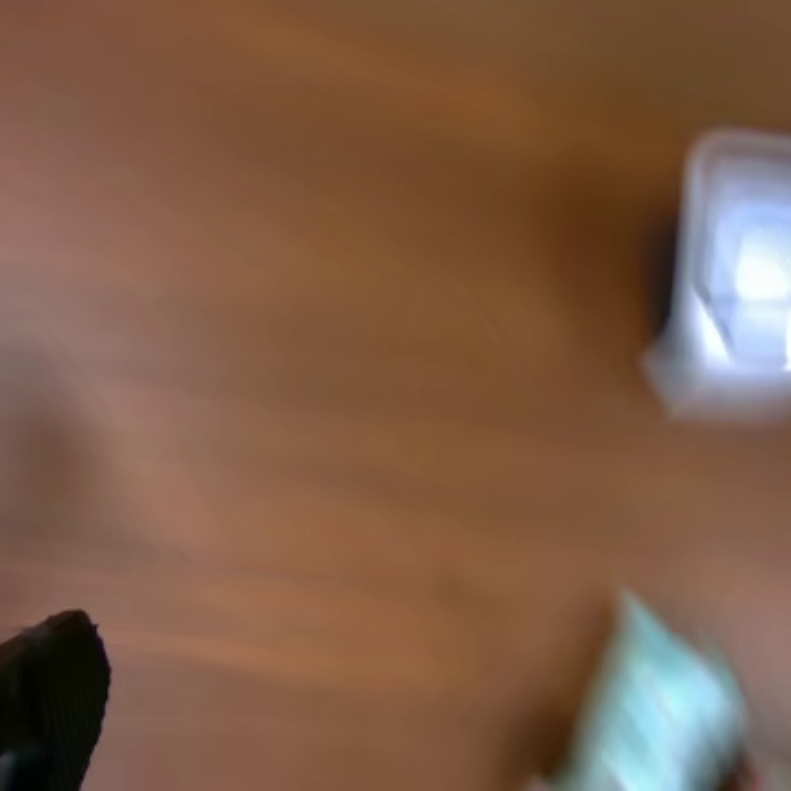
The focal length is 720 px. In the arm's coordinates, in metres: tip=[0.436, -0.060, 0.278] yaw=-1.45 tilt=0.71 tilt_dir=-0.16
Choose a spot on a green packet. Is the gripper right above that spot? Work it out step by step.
Green packet: at (660, 739)
Where the gripper would land: (330, 577)
Gap right in the picture ~ 0.180 m
Gap up in the picture ~ -0.085 m
Picture right, in the arm's axes = (cos(yaw), sin(yaw)) = (cos(-1.45), sin(-1.45)) = (0.121, -0.993)
Picture up, in the arm's axes = (-sin(yaw), cos(yaw)) = (0.993, 0.121)
Move = gap right * picture right + gap up * picture up = 0.180 * (0.121, -0.993) + (-0.085) * (0.993, 0.121) = (-0.063, -0.189) m
Goal = tip + move = (0.436, -0.060) + (-0.063, -0.189) = (0.373, -0.249) m
Length of the move = sqrt((-0.063)**2 + (-0.189)**2) = 0.199 m
Lined up (within 0.02 m)? 0.199 >= 0.02, so no
